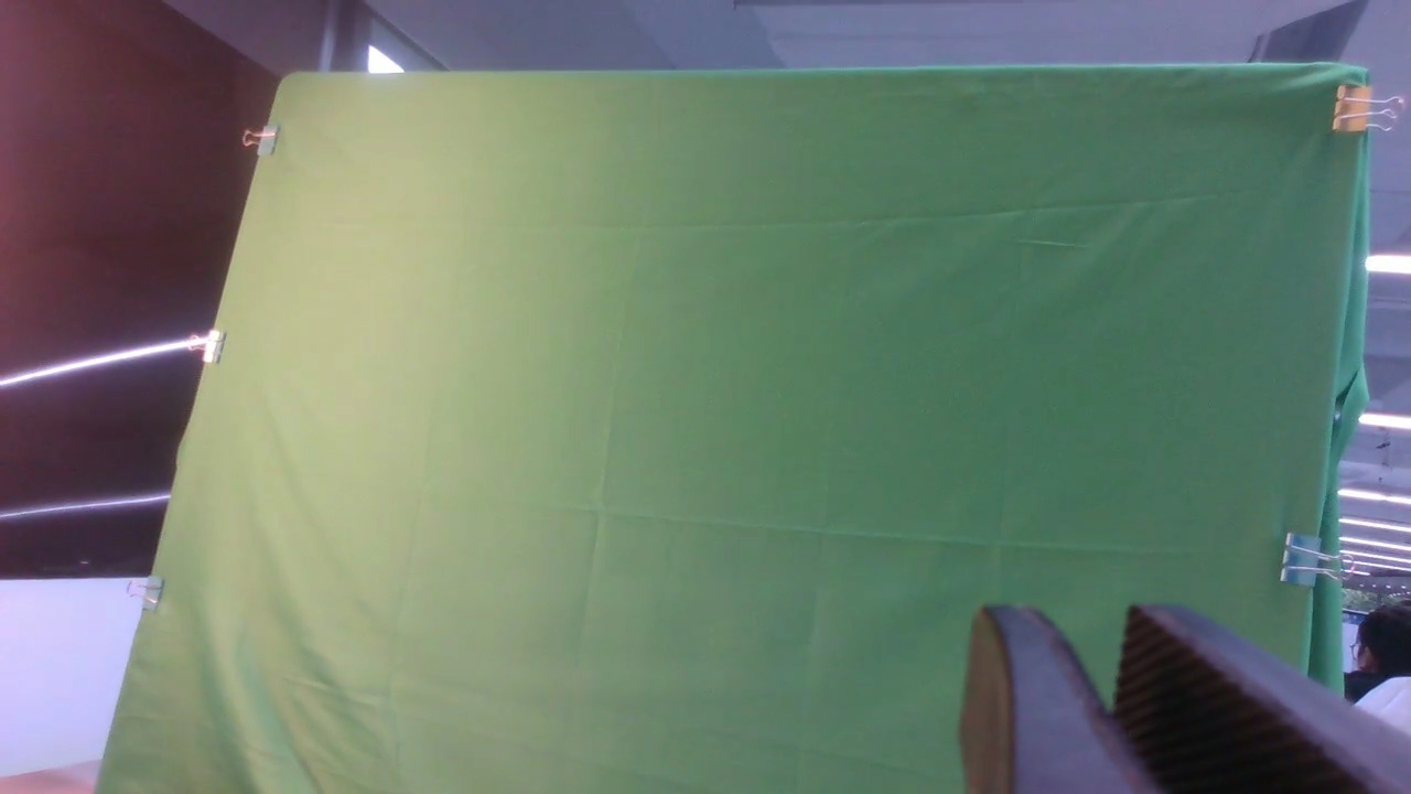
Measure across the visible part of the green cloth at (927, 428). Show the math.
True span: about 104.8 cm
Endpoints: (186, 428), (1354, 428)
Apparent span = 1354 - 186 = 1168 px
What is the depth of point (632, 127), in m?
0.900
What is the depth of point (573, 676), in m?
0.826
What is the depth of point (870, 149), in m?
0.802
